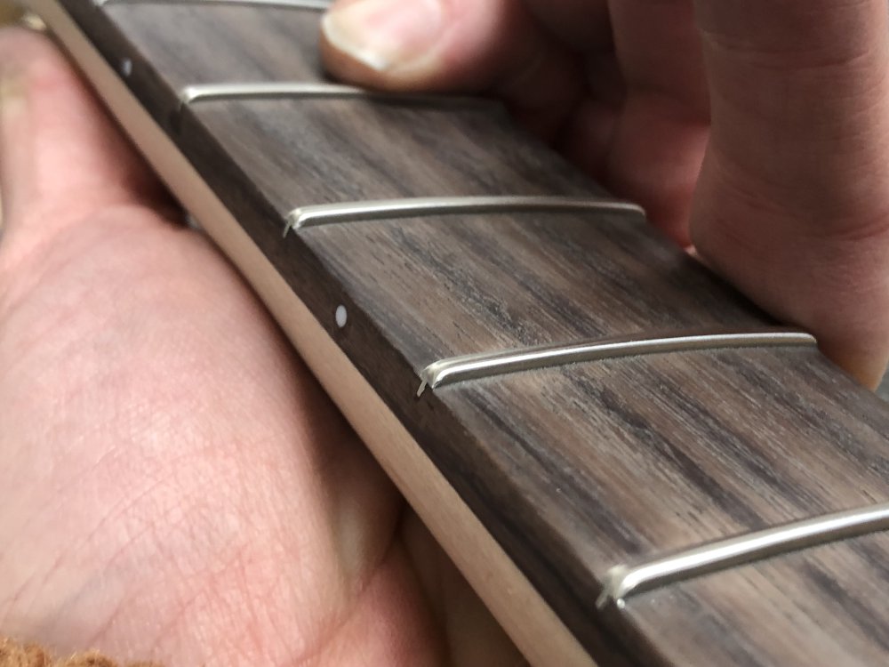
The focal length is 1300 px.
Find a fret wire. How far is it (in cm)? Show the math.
Pixel: (601, 351)
Opposite edges: (420, 375), (809, 335)
Span in the image = √((809 - 420)² + (375 - 335)²) = 391 px
Real span ≈ 4.6 cm
Distance = focal length × real span / span in the image = 1300 × 4.6 / 391 = 15.3 cm
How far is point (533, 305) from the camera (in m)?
0.160
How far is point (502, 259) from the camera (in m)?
0.169
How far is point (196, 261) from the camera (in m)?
0.195
